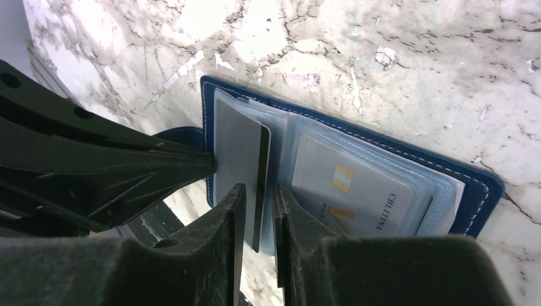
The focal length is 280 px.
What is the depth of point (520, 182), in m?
0.088
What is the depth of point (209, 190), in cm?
21.3
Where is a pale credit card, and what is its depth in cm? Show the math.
Position in the image: (357, 199)
Edges: (294, 170), (402, 220)
Size in the image = √((402 − 294)² + (220 − 170)²) = 119 px
Actual size ≈ 5.2 cm
Depth = focal length × actual size / size in the image = 280 × 5.2 / 119 = 12.2 cm
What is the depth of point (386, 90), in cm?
10.8
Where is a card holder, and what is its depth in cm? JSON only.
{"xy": [483, 185], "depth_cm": 9.3}
